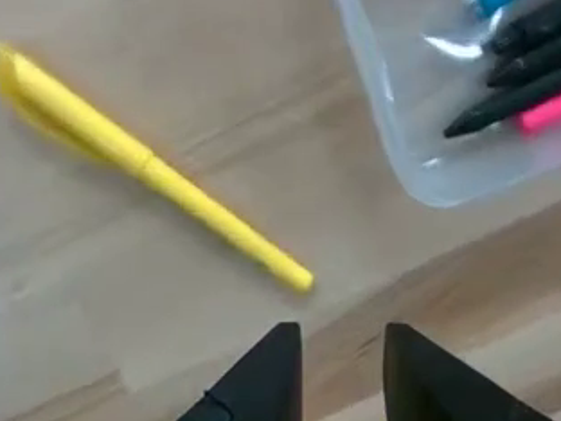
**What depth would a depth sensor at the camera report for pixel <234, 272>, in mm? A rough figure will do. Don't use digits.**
Two hundred twenty millimetres

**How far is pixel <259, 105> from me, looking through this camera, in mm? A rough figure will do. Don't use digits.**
Two hundred twelve millimetres

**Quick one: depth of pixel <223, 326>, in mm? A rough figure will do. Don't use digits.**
Two hundred twenty-three millimetres

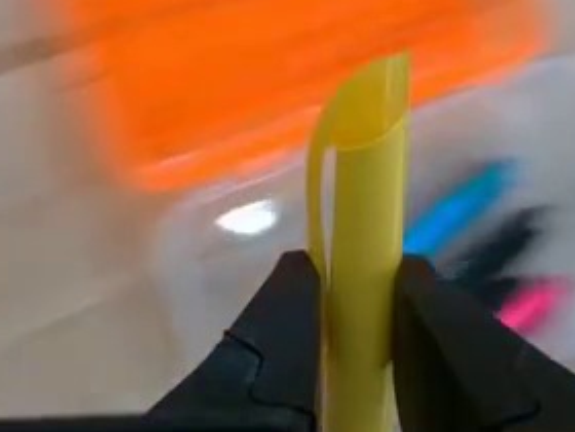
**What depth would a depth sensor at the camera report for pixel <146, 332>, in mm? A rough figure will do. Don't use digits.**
Two hundred fifty-one millimetres

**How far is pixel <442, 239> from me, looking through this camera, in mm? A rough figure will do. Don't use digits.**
Two hundred ninety-seven millimetres

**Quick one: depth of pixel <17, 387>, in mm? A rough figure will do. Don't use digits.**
Two hundred thirty-one millimetres

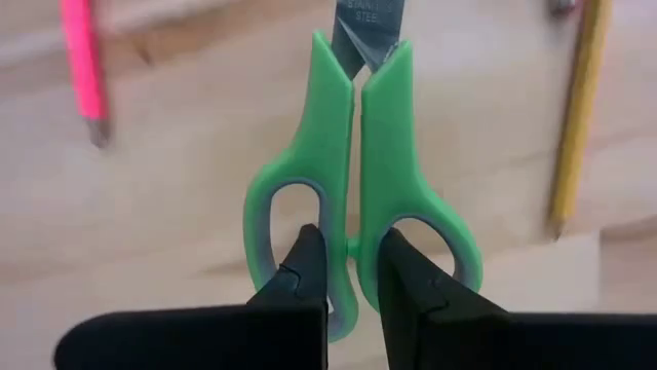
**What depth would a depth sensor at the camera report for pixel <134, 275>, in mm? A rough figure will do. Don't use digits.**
One hundred fifty millimetres

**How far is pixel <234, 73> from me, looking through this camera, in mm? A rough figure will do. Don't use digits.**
One hundred twenty-four millimetres

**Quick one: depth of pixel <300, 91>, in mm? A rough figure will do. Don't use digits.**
One hundred twenty-eight millimetres

